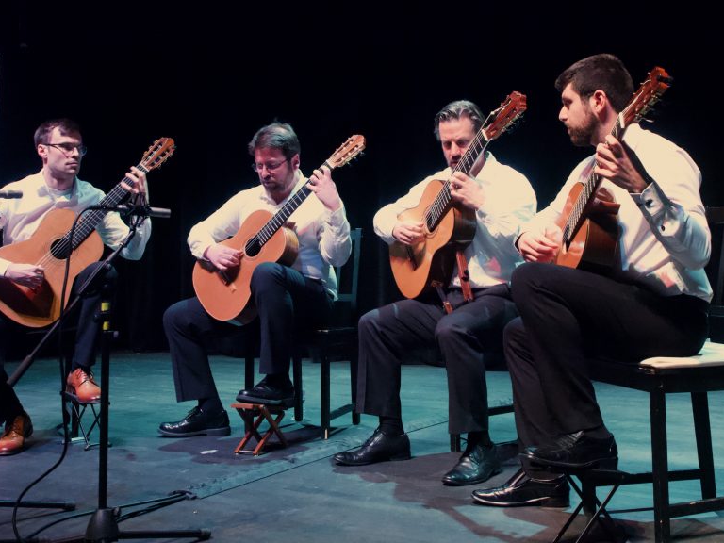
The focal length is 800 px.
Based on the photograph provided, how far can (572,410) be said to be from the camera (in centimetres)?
202

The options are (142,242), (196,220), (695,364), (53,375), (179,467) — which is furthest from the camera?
(196,220)

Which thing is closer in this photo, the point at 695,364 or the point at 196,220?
the point at 695,364

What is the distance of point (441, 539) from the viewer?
1.98 m

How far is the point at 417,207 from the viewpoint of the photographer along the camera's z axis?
3.03 metres

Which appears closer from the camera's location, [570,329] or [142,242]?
[570,329]

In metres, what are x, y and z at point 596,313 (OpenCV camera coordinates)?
(0.59, 0.11, 2.04)

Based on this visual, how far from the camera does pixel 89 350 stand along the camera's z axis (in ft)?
10.6

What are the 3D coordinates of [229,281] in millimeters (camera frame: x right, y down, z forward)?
(-536, 40, 3219)

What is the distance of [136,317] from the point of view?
21.0ft

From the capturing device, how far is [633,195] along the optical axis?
190cm

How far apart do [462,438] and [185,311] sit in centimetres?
125

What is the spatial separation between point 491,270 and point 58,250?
1.71 meters

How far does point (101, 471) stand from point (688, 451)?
212 cm

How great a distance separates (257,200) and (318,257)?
15.7 inches

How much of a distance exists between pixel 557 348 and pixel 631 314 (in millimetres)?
201

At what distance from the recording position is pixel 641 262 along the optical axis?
2.08 metres

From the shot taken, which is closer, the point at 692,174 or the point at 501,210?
the point at 692,174

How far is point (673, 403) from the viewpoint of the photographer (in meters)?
4.05

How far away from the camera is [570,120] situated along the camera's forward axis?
7.40ft

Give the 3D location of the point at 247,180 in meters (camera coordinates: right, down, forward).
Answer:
(-0.89, -0.71, 6.18)

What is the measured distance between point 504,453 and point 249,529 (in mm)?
1117

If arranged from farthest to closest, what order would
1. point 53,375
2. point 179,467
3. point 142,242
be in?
point 53,375, point 142,242, point 179,467
